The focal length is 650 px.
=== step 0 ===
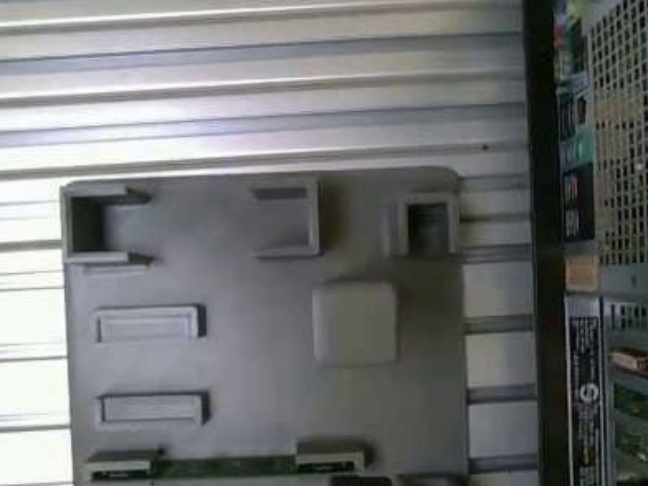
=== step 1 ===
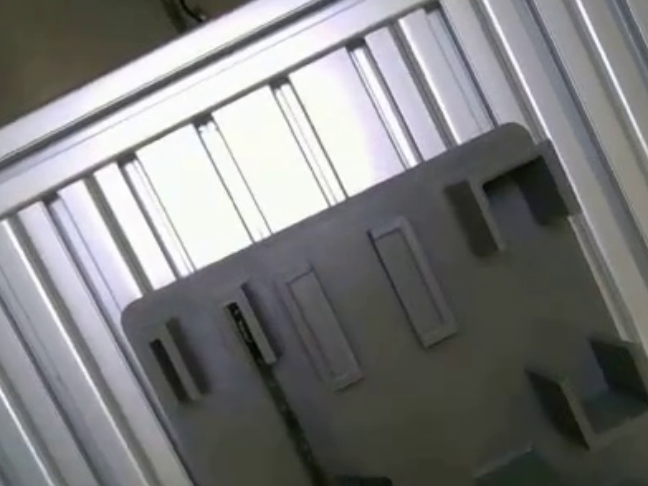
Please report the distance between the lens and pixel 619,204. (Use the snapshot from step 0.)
Somewhere near 11.4 inches.
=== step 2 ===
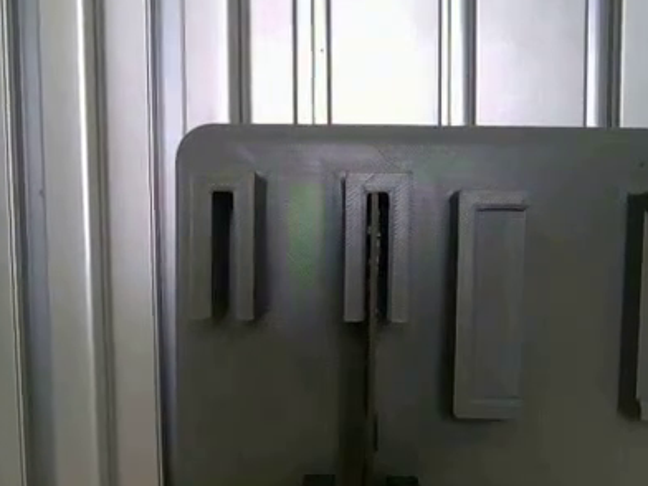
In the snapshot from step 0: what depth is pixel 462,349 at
Approximately 14.0 inches.
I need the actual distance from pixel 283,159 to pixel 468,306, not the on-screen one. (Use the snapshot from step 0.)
That's roughly 5.2 inches.
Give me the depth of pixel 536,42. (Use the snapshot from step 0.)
Depth: 14.0 inches.
